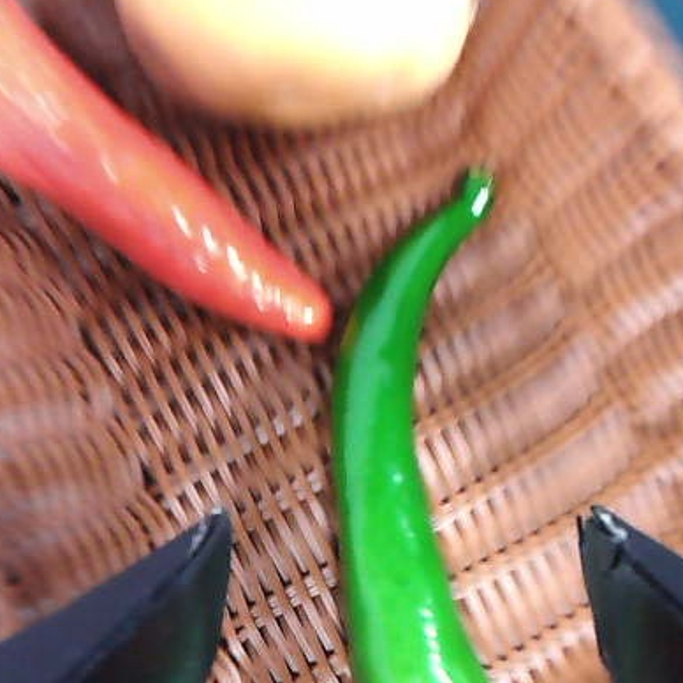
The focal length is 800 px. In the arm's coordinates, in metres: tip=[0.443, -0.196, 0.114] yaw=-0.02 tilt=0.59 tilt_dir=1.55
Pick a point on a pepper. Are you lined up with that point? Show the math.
Pepper: pixel (400, 558)
Going straight down, the gripper lands at: (410, 545)
Gap right in the picture: about -0.003 m
Gap up in the picture: about -0.003 m
Picture right, in the arm's axes = (cos(yaw), sin(yaw)) = (cos(-0.02), sin(-0.02)) = (1.000, -0.020)
Picture up, in the arm's axes = (-sin(yaw), cos(yaw)) = (0.020, 1.000)
Move = gap right * picture right + gap up * picture up = -0.003 * (1.000, -0.020) + (-0.003) * (0.020, 1.000) = (-0.003, -0.003) m
Goal = tip + move = (0.443, -0.196) + (-0.003, -0.003) = (0.440, -0.199) m
Distance to move = sqrt((-0.003)^2 + (-0.003)^2) = 0.004 m
Lined up (within 0.02 m)? 0.004 < 0.02, so yes
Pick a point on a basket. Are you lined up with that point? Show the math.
Basket: pixel (660, 481)
Going straight down, the gripper lands at: (410, 545)
Gap right in the picture: about 0.072 m
Gap up in the picture: about 0.018 m
Picture right, in the arm's axes = (cos(yaw), sin(yaw)) = (cos(-0.02), sin(-0.02)) = (1.000, -0.020)
Picture up, in the arm's axes = (-sin(yaw), cos(yaw)) = (0.020, 1.000)
Move = gap right * picture right + gap up * picture up = 0.072 * (1.000, -0.020) + 0.018 * (0.020, 1.000) = (0.072, 0.017) m
Goal = tip + move = (0.443, -0.196) + (0.072, 0.017) = (0.515, -0.179) m
Distance to move = sqrt(0.072^2 + 0.017^2) = 0.074 m
Lined up (within 0.02 m)? 0.074 >= 0.02, so no
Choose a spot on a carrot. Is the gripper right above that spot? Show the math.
Carrot: pixel (99, 146)
Going straight down, the gripper lands at: (410, 545)
Gap right in the picture: about -0.078 m
Gap up in the picture: about 0.098 m
Picture right, in the arm's axes = (cos(yaw), sin(yaw)) = (cos(-0.02), sin(-0.02)) = (1.000, -0.020)
Picture up, in the arm's axes = (-sin(yaw), cos(yaw)) = (0.020, 1.000)
Move = gap right * picture right + gap up * picture up = -0.078 * (1.000, -0.020) + 0.098 * (0.020, 1.000) = (-0.076, 0.100) m
Goal = tip + move = (0.443, -0.196) + (-0.076, 0.100) = (0.367, -0.096) m
Distance to move = sqrt((-0.076)^2 + 0.100^2) = 0.126 m
Lined up (within 0.02 m)? 0.126 >= 0.02, so no
